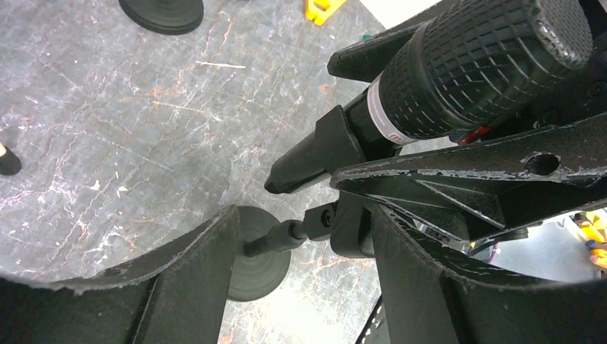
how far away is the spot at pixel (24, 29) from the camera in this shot 35 centimeters.
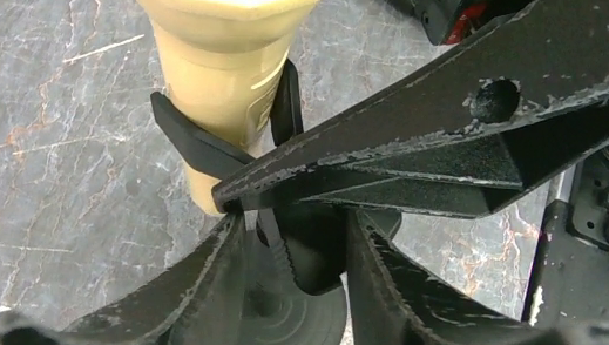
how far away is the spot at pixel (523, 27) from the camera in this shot 8 centimeters.
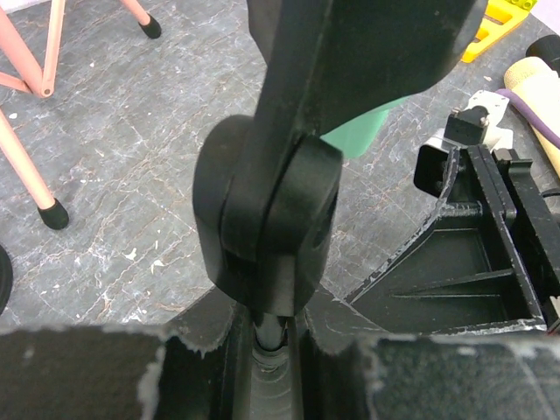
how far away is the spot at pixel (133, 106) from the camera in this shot 40 centimeters.
